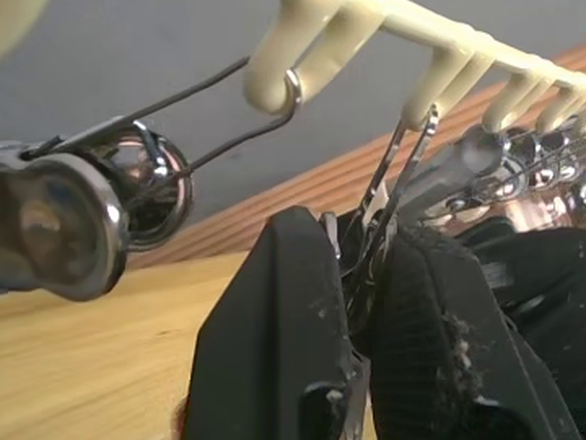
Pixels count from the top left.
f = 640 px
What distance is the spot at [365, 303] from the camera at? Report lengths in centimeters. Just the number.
8.9

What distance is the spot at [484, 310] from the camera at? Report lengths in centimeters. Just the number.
7.2

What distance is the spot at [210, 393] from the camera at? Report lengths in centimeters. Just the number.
6.3

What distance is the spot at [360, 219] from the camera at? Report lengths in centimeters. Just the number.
9.5

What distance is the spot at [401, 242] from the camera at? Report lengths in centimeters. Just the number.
8.6

